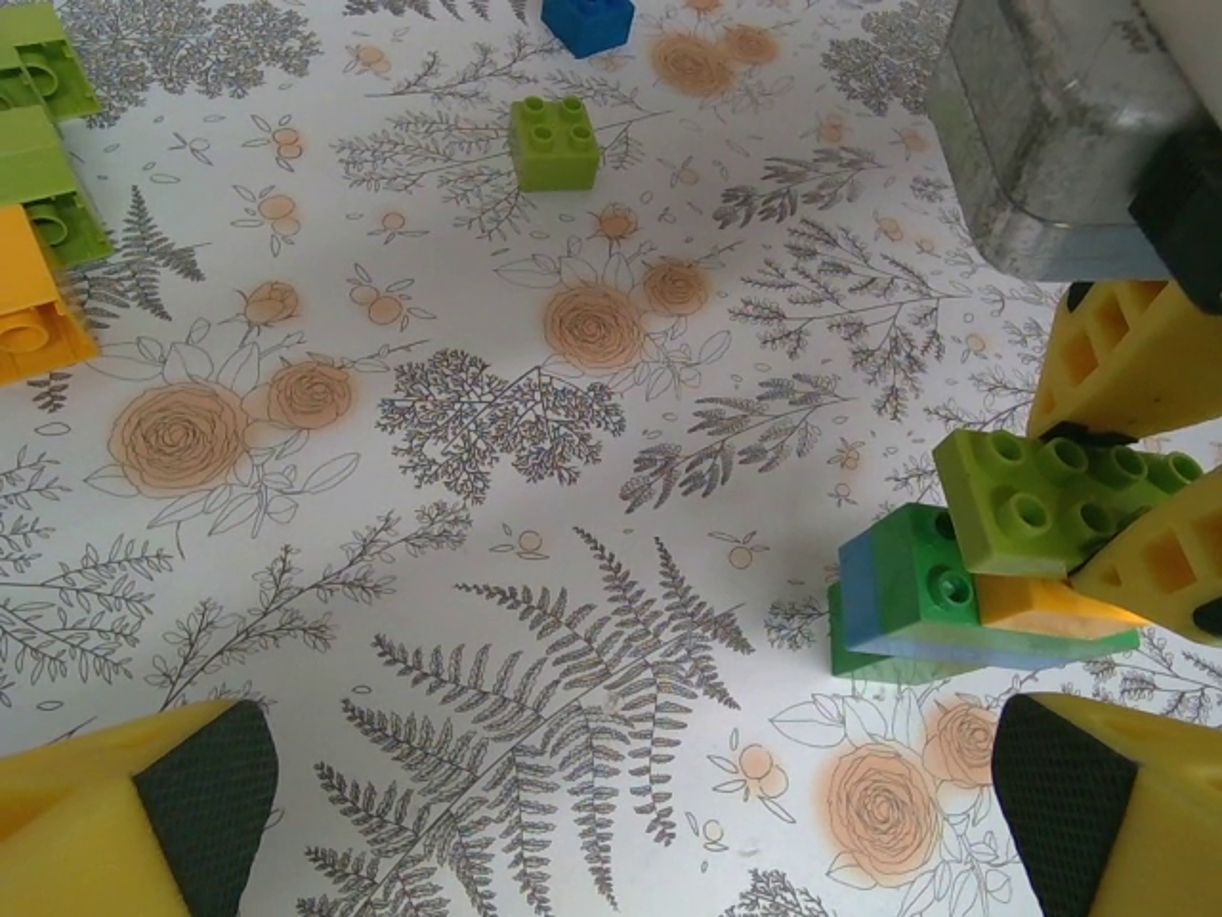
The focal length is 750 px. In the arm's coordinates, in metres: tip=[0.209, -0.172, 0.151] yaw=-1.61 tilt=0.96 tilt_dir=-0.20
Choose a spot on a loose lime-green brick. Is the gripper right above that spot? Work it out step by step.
Loose lime-green brick: at (554, 142)
Where the gripper would land: (523, 800)
Gap right in the image ≈ -0.002 m
Gap up in the image ≈ 0.242 m
Image right, in the arm's axes = (cos(yaw), sin(yaw)) = (cos(-1.61), sin(-1.61)) = (-0.039, -0.999)
Image up, in the arm's axes = (-sin(yaw), cos(yaw)) = (0.999, -0.039)
Move = gap right × image right + gap up × image up = -0.002 × (-0.039, -0.999) + 0.242 × (0.999, -0.039) = (0.242, -0.007) m
Target = tip + move = (0.209, -0.172) + (0.242, -0.007) = (0.451, -0.179) m
Distance to move = √(0.242² + (-0.007)²) = 0.242 m
Lined up (within 0.02 m)? 0.242 ≥ 0.02, so no
